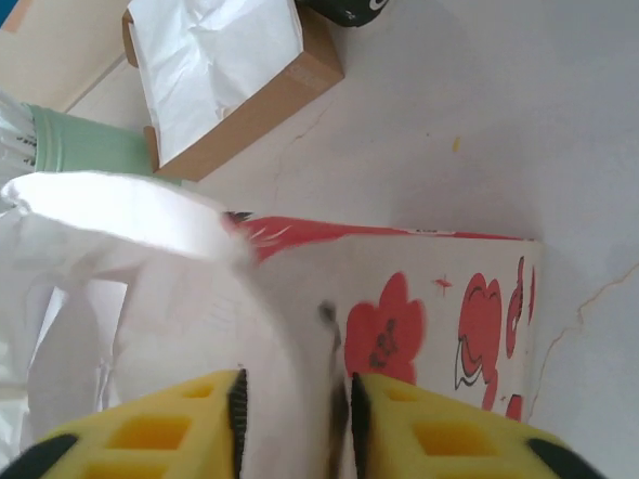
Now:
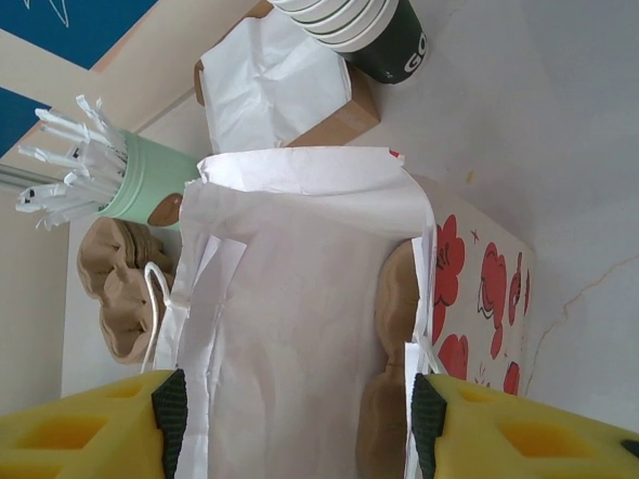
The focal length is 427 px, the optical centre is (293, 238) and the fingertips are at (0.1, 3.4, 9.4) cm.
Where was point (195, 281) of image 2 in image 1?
[32, 358]
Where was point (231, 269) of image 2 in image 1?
[112, 317]
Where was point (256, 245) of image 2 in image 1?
[147, 278]
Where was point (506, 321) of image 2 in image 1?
[502, 358]
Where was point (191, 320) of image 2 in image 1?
[36, 410]
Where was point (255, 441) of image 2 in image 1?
out of view
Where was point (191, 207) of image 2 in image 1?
[8, 251]
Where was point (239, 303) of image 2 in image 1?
[140, 354]
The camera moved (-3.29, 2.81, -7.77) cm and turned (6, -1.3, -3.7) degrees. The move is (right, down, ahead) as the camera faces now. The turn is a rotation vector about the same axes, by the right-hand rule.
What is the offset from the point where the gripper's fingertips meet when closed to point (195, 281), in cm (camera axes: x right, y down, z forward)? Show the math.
Match in image 1: (32, 358)
Lens distortion: small
With the camera's turn undone = (32, 358) rotated by (-6, 1.3, 3.7) degrees = (28, 388)
Shift in x = 28 - 195 = -167 px
Pixels from centre = 28 - 293 = -265 px
Depth = (focal length * move right - pixels from centre * move ahead) / shift = (427 * (-3.29) - (-265) * (-7.77)) / (-167) = (-1404.83 - 2059.05) / (-167) = -3463.88 / (-167) = 20.7 cm
Right of the camera = (x - centre x) * depth / focal length = (195 - 293) * 20.7 / 427 = -4.8 cm
Down from the camera = (y - centre y) * depth / focal length = (281 - 238) * 20.7 / 427 = 2.1 cm
From the fingertips = (right, down, depth) - fingertips = (-4.8, 2.1, 20.7) - (0.1, 3.4, 9.4) = (-4.9, -1.3, 11.3) cm
Between the fingers? no
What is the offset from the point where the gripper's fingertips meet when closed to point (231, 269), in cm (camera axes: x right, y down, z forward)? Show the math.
Match in image 1: (112, 317)
Lens distortion: small
With the camera's turn undone = (112, 317) rotated by (-6, 1.3, 3.7) degrees = (113, 351)
Shift in x = 113 - 231 = -118 px
Pixels from centre = 113 - 293 = -180 px
Depth = (focal length * move right - pixels from centre * move ahead) / shift = (427 * (-3.29) - (-180) * (-7.77)) / (-118) = (-1404.83 - 1398.6) / (-118) = -2803.43 / (-118) = 23.8 cm
Right of the camera = (x - centre x) * depth / focal length = (231 - 293) * 23.8 / 427 = -3.5 cm
Down from the camera = (y - centre y) * depth / focal length = (269 - 238) * 23.8 / 427 = 1.7 cm
From the fingertips = (right, down, depth) - fingertips = (-3.5, 1.7, 23.8) - (0.1, 3.4, 9.4) = (-3.6, -1.7, 14.4) cm
Between the fingers? no
